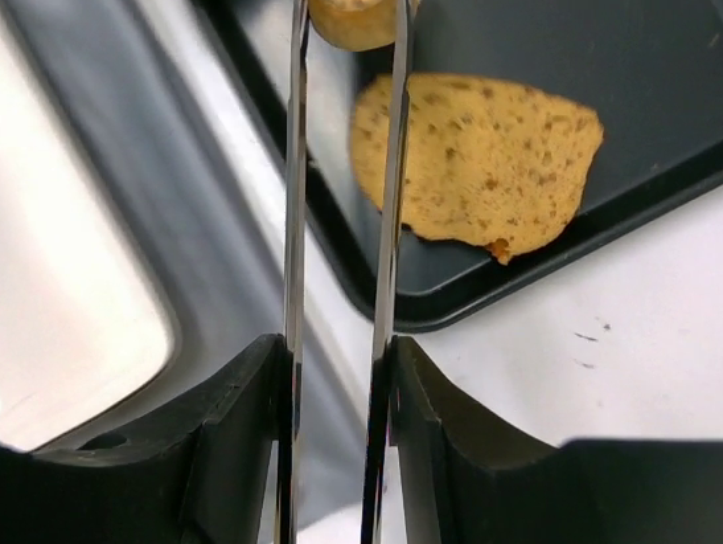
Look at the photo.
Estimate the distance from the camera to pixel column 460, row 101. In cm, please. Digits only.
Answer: 24.0
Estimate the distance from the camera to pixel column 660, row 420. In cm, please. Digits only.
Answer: 26.2
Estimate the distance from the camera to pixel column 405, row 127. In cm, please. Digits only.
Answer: 23.5
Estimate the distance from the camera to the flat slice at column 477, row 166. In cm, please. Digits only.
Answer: 24.0
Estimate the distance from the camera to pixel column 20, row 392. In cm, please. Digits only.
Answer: 26.7
